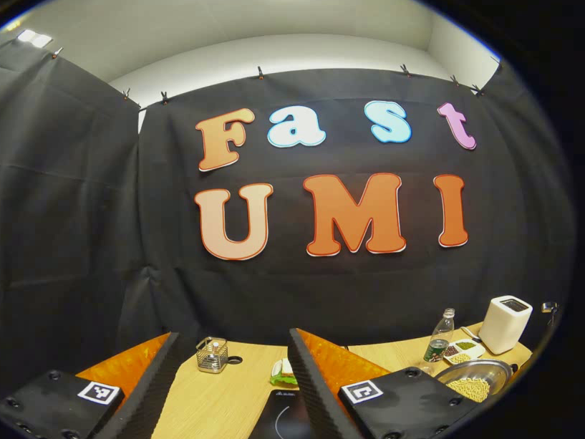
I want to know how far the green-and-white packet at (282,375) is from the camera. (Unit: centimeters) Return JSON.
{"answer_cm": 45}
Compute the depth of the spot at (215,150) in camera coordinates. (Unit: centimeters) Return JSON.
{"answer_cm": 87}
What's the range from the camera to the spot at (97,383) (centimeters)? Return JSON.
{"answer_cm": 4}
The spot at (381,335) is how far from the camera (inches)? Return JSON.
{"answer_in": 28}
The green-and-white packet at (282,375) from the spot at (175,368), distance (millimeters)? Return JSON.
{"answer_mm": 501}
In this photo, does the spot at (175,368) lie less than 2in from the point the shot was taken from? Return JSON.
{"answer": false}
